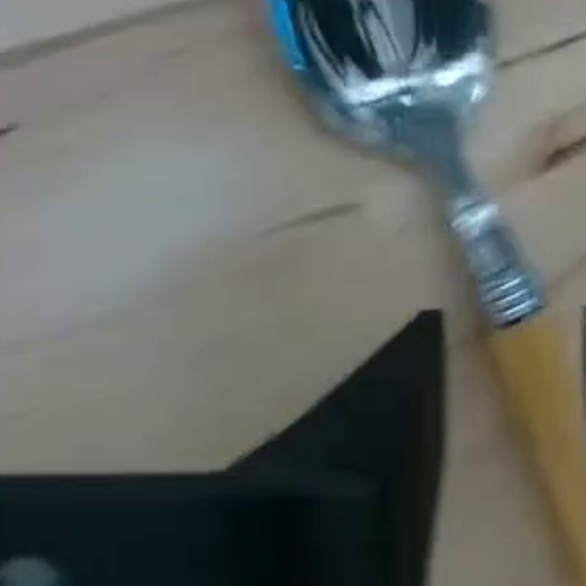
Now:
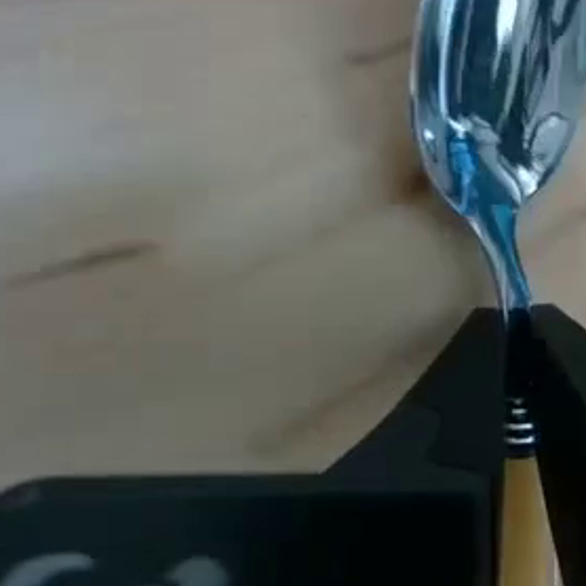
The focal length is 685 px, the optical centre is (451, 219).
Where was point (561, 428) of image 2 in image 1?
on the gripper
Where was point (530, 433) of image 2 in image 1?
on the gripper
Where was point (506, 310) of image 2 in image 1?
on the gripper
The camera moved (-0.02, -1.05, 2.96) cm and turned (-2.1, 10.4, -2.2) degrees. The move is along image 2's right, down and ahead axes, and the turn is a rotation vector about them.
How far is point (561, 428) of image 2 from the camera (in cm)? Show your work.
Match in image 1: it moves with the camera, so can't triangulate
Depth ≈ 7.9 cm
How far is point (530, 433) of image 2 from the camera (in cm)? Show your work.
Match in image 1: it moves with the camera, so can't triangulate
Depth ≈ 9.5 cm
